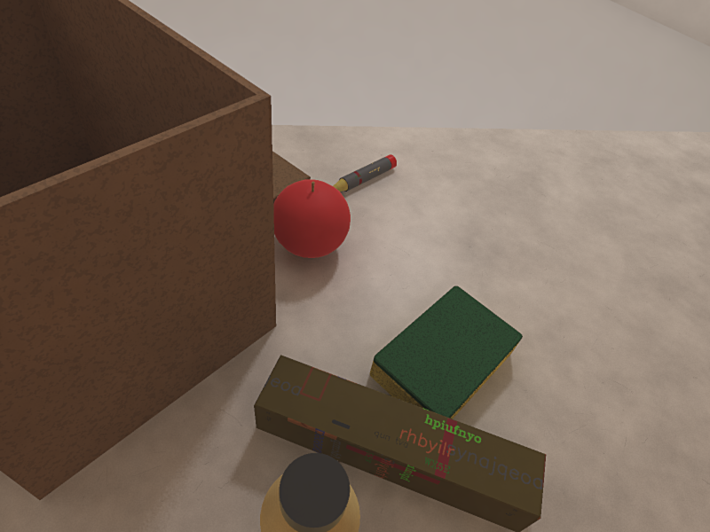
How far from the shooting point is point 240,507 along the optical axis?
329 mm

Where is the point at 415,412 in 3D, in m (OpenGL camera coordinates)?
(0.043, -0.103, -0.343)

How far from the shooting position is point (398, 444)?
1.073ft

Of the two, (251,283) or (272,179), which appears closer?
(272,179)

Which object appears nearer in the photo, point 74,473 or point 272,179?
point 272,179

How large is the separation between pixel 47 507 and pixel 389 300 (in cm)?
29.7

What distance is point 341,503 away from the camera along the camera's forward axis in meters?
0.205

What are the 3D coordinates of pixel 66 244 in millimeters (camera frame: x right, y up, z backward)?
(-129, 10, -219)

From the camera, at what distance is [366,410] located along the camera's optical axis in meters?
0.341

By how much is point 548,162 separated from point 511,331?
31.0 cm

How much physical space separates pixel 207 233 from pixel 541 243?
1.238ft

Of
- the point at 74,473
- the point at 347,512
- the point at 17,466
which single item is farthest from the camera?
the point at 74,473

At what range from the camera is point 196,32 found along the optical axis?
78.77 inches

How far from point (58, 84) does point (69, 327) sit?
0.322 meters

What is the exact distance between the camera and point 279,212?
439 millimetres

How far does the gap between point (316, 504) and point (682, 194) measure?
2.047 feet

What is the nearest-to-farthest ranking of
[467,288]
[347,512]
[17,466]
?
[347,512], [17,466], [467,288]

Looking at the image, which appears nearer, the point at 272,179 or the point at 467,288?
the point at 272,179

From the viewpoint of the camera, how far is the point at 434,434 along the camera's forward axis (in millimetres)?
334

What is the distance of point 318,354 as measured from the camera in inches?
16.18

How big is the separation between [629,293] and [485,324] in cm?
18.8

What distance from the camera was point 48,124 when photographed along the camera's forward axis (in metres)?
0.476

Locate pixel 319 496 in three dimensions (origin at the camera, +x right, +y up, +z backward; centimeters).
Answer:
(-1.5, -9.7, -20.5)
